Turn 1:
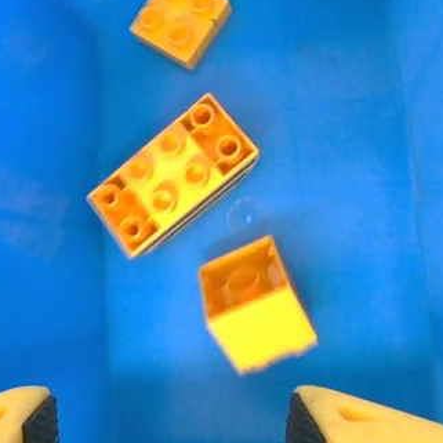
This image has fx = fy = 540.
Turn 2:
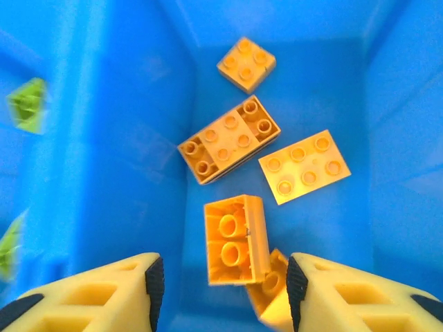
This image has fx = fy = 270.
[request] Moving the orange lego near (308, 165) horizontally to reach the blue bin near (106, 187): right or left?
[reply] left
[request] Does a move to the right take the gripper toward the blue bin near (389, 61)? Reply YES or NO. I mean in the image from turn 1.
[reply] YES
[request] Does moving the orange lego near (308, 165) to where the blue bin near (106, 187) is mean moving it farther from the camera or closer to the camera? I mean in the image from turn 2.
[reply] closer
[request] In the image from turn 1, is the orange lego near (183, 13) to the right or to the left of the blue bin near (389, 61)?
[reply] left
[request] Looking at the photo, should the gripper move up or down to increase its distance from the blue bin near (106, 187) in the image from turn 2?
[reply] down
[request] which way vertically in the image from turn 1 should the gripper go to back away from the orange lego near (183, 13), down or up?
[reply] down
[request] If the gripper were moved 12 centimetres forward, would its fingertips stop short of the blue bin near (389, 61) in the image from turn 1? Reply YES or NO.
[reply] YES
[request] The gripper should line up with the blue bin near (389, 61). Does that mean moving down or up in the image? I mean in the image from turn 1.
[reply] up
